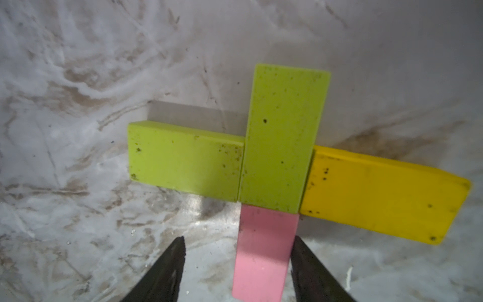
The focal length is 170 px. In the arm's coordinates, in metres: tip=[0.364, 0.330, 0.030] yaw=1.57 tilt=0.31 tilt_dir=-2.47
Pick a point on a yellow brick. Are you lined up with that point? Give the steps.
Yellow brick: pixel (379, 193)
Where the gripper would land: (239, 246)
Error right in the picture ≈ 0.061 m
Error up in the picture ≈ 0.038 m
Picture right, in the arm's axes = (cos(yaw), sin(yaw)) = (cos(1.57), sin(1.57)) = (0.001, 1.000)
Picture up, in the arm's axes = (-sin(yaw), cos(yaw)) = (-1.000, 0.001)
Move = error right × picture right + error up × picture up = 0.061 × (0.001, 1.000) + 0.038 × (-1.000, 0.001) = (-0.038, 0.061) m
New position = tip + move = (0.364, 0.330) + (-0.038, 0.061) = (0.326, 0.391) m
Distance to move = √((-0.038)² + 0.061²) = 0.072 m
Lined up (within 0.02 m)? 0.072 ≥ 0.02, so no
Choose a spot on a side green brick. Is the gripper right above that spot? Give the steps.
Side green brick: pixel (185, 161)
Where the gripper would land: (239, 246)
Error right in the picture ≈ -0.026 m
Error up in the picture ≈ 0.046 m
Picture right, in the arm's axes = (cos(yaw), sin(yaw)) = (cos(1.57), sin(1.57)) = (0.001, 1.000)
Picture up, in the arm's axes = (-sin(yaw), cos(yaw)) = (-1.000, 0.001)
Move = error right × picture right + error up × picture up = -0.026 × (0.001, 1.000) + 0.046 × (-1.000, 0.001) = (-0.046, -0.026) m
New position = tip + move = (0.364, 0.330) + (-0.046, -0.026) = (0.318, 0.304) m
Distance to move = √((-0.046)² + (-0.026)²) = 0.053 m
Lined up (within 0.02 m)? 0.053 ≥ 0.02, so no
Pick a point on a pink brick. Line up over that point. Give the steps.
Pink brick: pixel (263, 251)
Where the gripper would land: (239, 246)
Error right in the picture ≈ 0.013 m
Error up in the picture ≈ 0.004 m
Picture right, in the arm's axes = (cos(yaw), sin(yaw)) = (cos(1.57), sin(1.57)) = (0.001, 1.000)
Picture up, in the arm's axes = (-sin(yaw), cos(yaw)) = (-1.000, 0.001)
Move = error right × picture right + error up × picture up = 0.013 × (0.001, 1.000) + 0.004 × (-1.000, 0.001) = (-0.004, 0.013) m
New position = tip + move = (0.364, 0.330) + (-0.004, 0.013) = (0.360, 0.343) m
Distance to move = √((-0.004)² + 0.013²) = 0.014 m
Lined up before the move (within 0.02 m)? 0.014 < 0.02, so yes
